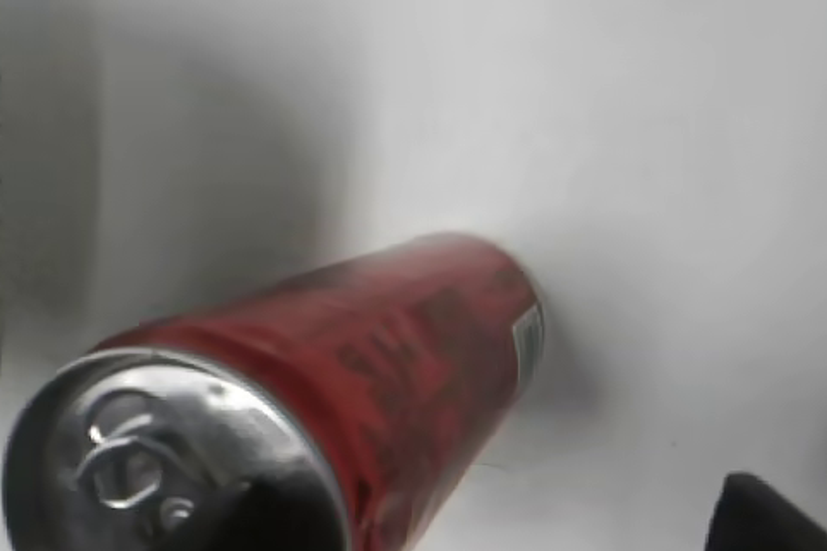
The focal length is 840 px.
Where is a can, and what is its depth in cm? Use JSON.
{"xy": [352, 383], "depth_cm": 12.5}
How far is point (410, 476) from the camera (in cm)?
13.0
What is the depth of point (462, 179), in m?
0.24
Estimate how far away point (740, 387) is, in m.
0.24
